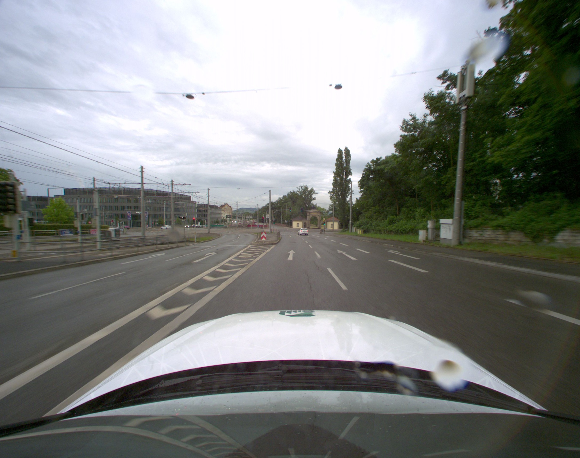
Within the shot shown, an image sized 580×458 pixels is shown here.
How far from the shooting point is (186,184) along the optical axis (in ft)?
92.2

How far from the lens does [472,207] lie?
18.1m

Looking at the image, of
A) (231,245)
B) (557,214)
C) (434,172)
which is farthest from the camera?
(434,172)

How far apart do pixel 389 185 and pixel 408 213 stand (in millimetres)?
6789

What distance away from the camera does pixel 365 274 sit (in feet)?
23.6

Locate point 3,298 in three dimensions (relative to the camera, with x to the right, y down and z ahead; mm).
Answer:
(-7024, 1688, 5246)

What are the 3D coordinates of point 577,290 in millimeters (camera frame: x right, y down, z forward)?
(6716, 1475, 5137)

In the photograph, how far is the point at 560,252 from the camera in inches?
367

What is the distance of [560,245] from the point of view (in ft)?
32.7

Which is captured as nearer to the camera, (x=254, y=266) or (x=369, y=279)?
(x=369, y=279)

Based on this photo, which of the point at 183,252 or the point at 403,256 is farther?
the point at 183,252

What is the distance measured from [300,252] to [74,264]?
36.6 feet

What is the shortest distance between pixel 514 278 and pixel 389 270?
3.37 metres

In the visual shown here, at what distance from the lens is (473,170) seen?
59.7 ft

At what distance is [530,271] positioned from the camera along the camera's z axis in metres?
7.07

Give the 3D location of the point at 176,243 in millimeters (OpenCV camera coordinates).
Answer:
(-12765, 1722, 23606)

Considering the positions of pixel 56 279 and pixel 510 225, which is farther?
pixel 510 225

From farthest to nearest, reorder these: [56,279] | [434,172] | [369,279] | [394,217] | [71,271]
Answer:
[394,217] → [434,172] → [71,271] → [56,279] → [369,279]

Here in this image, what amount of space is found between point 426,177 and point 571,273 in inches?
674

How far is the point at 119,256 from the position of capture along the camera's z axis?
12364 millimetres

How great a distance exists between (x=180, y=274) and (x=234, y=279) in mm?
2387

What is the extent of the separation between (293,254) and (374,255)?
4643 mm

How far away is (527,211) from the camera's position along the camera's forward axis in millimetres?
11872
